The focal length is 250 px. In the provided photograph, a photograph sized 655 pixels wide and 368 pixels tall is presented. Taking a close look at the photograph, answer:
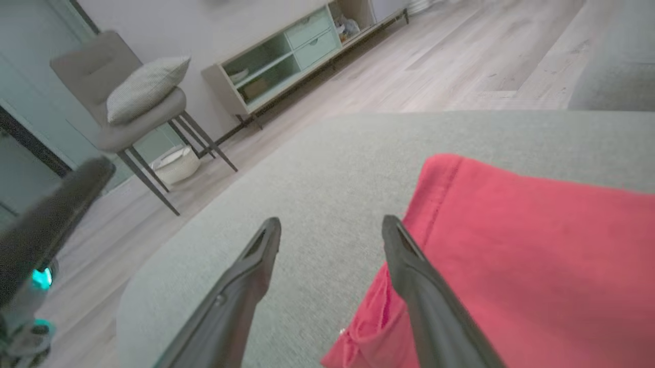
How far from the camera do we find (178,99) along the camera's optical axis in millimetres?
1275

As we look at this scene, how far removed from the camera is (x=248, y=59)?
6.149ft

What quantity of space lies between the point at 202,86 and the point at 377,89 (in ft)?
4.353

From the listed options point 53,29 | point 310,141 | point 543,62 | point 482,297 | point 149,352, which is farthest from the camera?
point 53,29

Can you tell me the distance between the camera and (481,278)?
11.0 centimetres

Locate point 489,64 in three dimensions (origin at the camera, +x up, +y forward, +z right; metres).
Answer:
(0.668, 1.174, 0.767)

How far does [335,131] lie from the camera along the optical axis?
424 millimetres

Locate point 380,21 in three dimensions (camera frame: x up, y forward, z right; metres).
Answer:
(1.657, 2.244, 0.477)

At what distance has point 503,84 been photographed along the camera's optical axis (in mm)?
1001

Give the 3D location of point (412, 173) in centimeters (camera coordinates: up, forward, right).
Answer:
(3.0, 24.3, 8.2)

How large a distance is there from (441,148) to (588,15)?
169.5 centimetres

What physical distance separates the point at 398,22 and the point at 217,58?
2011mm

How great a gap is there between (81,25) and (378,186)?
239.5 centimetres

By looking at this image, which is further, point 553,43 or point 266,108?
point 266,108

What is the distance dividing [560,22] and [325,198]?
1.766 metres

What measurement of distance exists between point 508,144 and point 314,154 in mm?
239

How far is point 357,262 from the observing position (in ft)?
0.631

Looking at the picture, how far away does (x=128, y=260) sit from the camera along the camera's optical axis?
4.494ft

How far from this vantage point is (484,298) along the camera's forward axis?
0.106 meters

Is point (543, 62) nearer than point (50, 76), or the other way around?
point (543, 62)

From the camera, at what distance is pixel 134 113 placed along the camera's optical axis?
3.952ft

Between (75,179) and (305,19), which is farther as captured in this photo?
(305,19)

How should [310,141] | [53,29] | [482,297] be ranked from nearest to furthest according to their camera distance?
[482,297], [310,141], [53,29]
